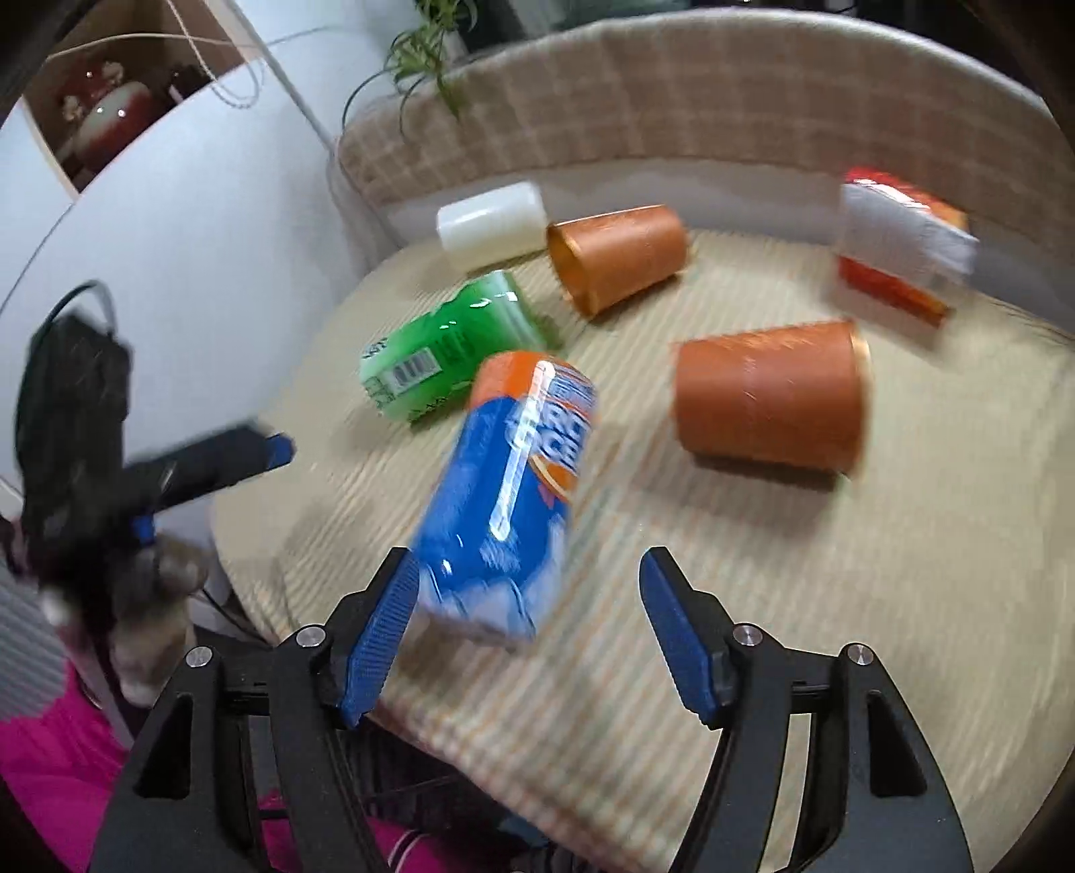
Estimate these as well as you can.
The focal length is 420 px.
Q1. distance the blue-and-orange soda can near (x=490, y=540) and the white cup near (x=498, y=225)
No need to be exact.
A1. 29 centimetres

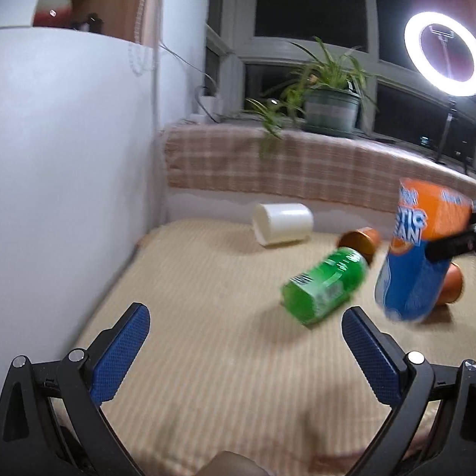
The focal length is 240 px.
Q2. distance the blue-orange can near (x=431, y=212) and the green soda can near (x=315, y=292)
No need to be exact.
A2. 15 centimetres

